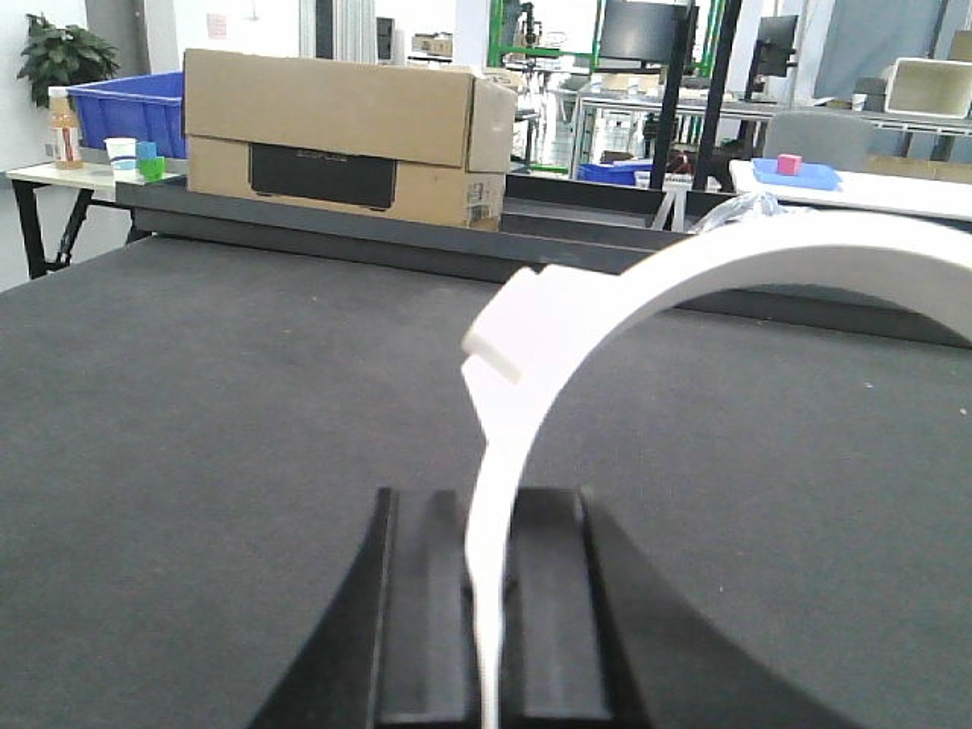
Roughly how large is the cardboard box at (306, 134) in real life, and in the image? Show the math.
Real size ≈ 50.6 cm
Edge pixels: (185, 124), (509, 153)
Size in the image = √((509 - 185)² + (153 - 124)²) = 325 px
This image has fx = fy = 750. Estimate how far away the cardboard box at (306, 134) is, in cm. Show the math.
Depth = focal length · real size / size in the image = 750 · 50.6 / 325 = 116.8 cm
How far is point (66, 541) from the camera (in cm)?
54.6
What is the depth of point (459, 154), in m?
1.078
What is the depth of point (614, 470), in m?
0.670
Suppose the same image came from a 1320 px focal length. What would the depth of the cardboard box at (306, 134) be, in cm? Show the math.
Depth = focal length · real size / size in the image = 1320 · 50.6 / 325 = 205.5 cm
